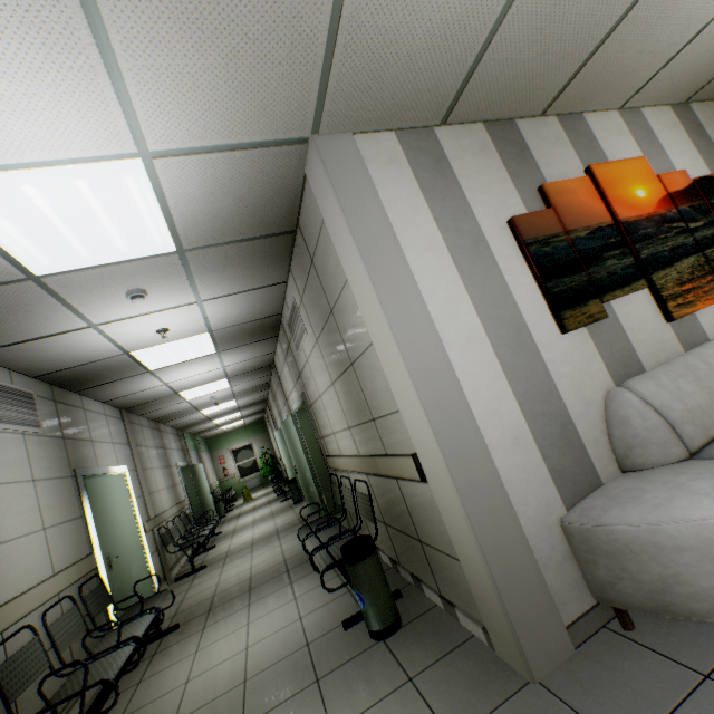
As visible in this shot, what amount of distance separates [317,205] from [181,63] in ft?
3.74

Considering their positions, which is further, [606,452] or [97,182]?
[606,452]

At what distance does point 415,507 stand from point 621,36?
3.58m

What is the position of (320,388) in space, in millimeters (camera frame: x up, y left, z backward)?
(-384, 438, -4316)

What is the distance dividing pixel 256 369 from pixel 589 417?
6.62 m

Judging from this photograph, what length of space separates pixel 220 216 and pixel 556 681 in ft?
11.3

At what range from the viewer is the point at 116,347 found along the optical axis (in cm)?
418

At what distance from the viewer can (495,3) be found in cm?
190

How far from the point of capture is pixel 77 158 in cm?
188

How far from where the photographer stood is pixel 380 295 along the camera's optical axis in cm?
212

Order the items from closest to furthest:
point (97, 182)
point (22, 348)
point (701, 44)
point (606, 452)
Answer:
1. point (97, 182)
2. point (606, 452)
3. point (701, 44)
4. point (22, 348)

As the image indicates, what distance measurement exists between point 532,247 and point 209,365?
5384 mm

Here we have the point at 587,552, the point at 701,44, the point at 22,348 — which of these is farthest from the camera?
the point at 22,348

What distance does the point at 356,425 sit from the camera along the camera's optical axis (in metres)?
3.38

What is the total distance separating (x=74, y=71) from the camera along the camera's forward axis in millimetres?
1504

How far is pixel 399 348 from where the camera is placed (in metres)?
2.06

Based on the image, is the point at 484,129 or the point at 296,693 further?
the point at 484,129

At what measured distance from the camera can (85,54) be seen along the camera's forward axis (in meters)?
1.46

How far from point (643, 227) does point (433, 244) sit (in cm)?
188

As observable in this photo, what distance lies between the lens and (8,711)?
92.4 inches

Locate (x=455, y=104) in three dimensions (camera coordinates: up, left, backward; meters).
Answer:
(1.76, -0.69, -2.49)

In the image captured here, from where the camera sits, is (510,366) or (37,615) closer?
(510,366)

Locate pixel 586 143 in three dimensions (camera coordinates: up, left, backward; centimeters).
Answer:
(184, -197, -307)
